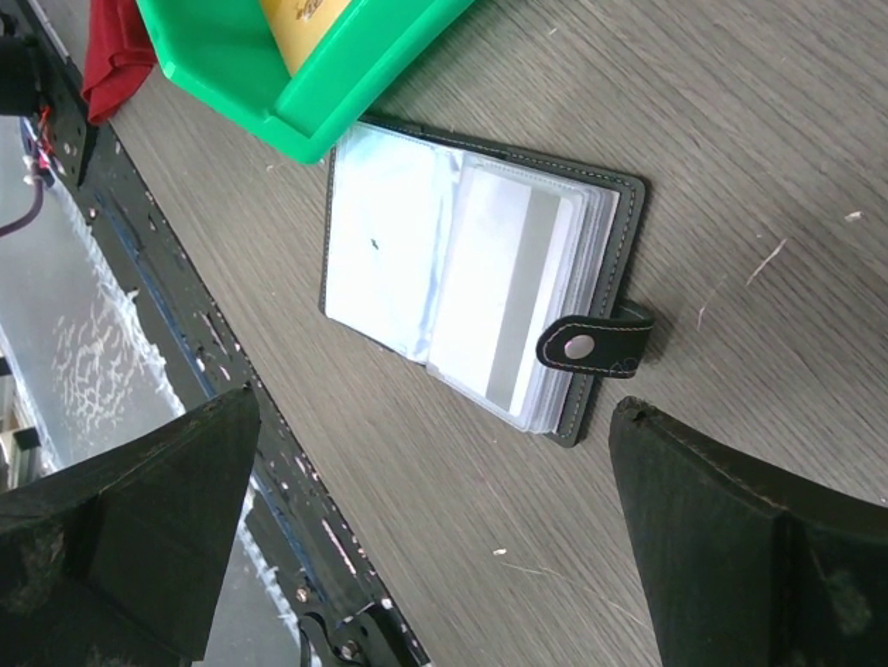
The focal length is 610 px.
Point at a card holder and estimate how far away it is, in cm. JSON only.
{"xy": [398, 221], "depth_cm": 26.4}
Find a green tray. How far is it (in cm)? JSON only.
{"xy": [206, 24], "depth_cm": 24.5}
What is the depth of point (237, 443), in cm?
13.7
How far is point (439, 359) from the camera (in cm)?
26.3
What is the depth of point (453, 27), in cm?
23.7
